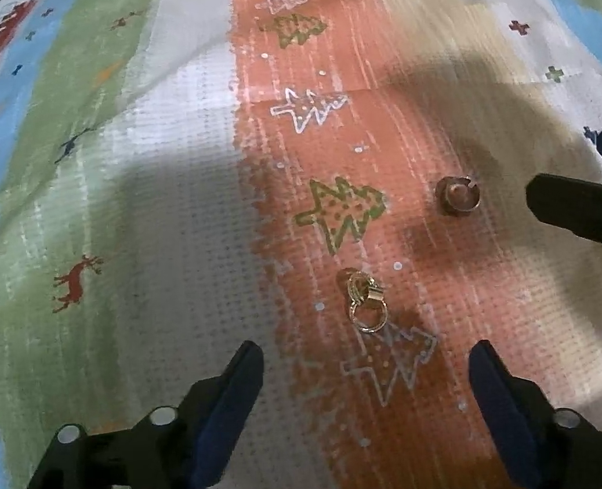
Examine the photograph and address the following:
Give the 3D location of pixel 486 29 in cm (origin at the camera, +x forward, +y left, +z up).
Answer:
(21.6, -13.7, 17.4)

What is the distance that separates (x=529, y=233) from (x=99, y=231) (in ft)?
0.734

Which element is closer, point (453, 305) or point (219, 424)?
point (219, 424)

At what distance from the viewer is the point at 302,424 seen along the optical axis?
0.420ft

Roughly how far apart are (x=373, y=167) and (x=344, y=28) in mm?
118

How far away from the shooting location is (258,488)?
0.117m

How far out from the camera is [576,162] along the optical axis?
0.564ft

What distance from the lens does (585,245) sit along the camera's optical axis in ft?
0.497

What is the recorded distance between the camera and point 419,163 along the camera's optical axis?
0.564 feet

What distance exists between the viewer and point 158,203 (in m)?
0.170

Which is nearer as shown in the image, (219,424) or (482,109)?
(219,424)

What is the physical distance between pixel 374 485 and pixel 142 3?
1.272 feet

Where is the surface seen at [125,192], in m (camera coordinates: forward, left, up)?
(0.173, 0.095, 0.028)

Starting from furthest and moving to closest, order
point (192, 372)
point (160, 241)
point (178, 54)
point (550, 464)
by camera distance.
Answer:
point (178, 54) > point (160, 241) > point (192, 372) > point (550, 464)

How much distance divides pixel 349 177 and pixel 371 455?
126 mm

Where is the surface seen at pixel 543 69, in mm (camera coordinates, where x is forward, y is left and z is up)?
(201, -177, 138)

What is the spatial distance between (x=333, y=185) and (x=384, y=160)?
3.0 centimetres

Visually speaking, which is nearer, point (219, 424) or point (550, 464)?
point (550, 464)

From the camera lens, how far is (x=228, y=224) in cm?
16.5

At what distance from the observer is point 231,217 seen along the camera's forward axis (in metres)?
0.166

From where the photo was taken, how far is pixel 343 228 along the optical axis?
0.161 metres

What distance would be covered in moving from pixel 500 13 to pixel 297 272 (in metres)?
0.280

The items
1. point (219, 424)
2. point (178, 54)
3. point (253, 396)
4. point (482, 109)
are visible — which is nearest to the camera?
point (219, 424)
